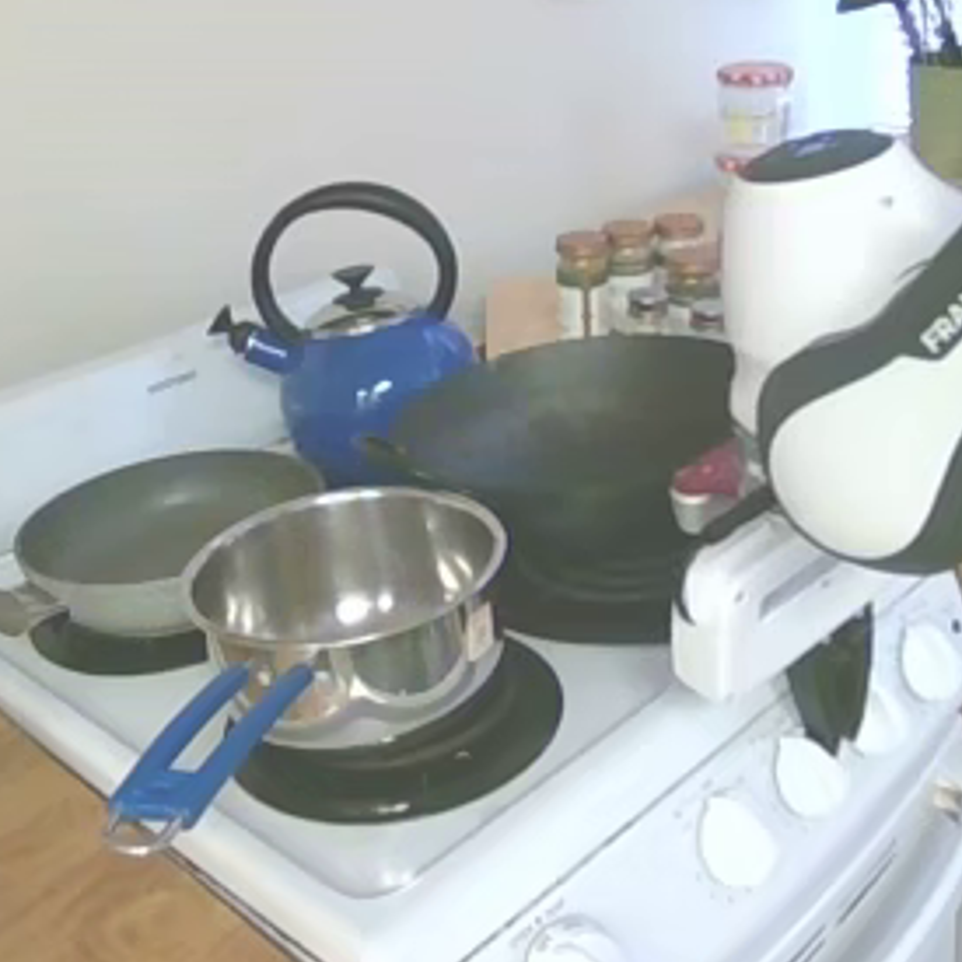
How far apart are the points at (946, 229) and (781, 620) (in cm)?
21.2
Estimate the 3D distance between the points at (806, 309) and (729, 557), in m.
0.126
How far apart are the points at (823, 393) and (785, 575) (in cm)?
18.4
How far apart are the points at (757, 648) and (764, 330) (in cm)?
16.0
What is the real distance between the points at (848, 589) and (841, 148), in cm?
23.3
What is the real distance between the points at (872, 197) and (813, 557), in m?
0.192
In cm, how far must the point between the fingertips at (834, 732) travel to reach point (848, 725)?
1.5
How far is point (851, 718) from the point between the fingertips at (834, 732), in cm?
1.9
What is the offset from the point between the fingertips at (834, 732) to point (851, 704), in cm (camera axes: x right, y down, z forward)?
0.5, -2.0, -1.9
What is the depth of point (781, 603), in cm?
66.6
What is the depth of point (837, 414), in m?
0.501
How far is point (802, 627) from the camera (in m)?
0.683
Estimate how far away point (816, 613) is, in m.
0.687
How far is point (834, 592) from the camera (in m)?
0.692
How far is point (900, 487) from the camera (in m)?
0.493
